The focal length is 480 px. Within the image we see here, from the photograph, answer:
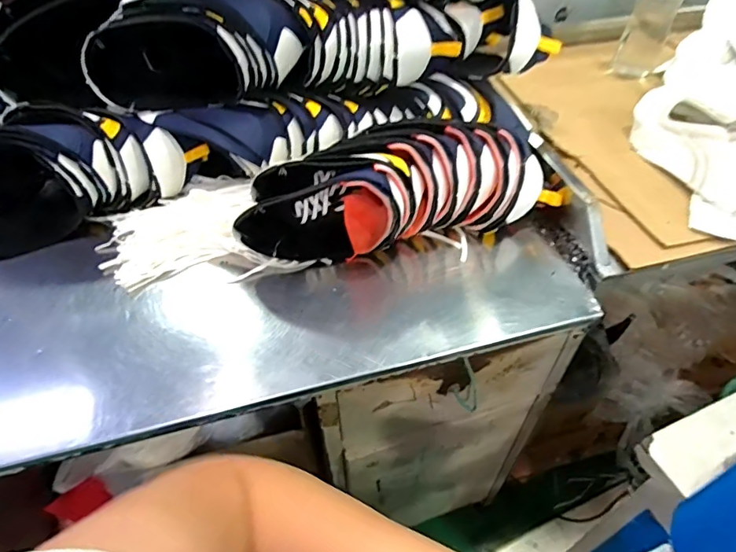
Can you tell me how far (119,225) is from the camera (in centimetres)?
71.4

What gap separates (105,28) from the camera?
661mm

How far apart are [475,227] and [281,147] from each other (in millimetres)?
315

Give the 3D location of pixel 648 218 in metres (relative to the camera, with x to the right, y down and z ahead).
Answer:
(0.422, -0.086, 0.725)

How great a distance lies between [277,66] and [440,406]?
0.539 meters

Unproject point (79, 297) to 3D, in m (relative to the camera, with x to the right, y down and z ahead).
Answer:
(-0.390, 0.029, 0.649)

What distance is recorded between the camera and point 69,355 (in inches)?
23.51

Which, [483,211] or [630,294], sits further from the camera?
[630,294]

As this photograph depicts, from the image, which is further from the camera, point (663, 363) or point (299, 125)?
point (663, 363)

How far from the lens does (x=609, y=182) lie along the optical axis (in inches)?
30.85

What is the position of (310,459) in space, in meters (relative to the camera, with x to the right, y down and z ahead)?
(-0.119, 0.384, 1.008)

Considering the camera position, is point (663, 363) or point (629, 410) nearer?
point (629, 410)

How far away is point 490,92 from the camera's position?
74.0 cm

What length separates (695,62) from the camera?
2.619ft

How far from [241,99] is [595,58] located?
0.827 metres

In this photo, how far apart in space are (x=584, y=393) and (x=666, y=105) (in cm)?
57.2

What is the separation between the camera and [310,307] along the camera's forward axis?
0.638m

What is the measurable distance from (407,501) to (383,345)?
48.4cm

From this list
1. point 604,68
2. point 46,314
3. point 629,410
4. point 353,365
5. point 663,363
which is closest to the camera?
point 353,365

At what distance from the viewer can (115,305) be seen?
63.6 centimetres

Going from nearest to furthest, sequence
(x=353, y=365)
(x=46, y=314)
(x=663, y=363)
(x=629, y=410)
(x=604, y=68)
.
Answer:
(x=353, y=365) < (x=46, y=314) < (x=604, y=68) < (x=629, y=410) < (x=663, y=363)

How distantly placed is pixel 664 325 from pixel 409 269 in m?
1.075

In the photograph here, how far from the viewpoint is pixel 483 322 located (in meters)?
0.635
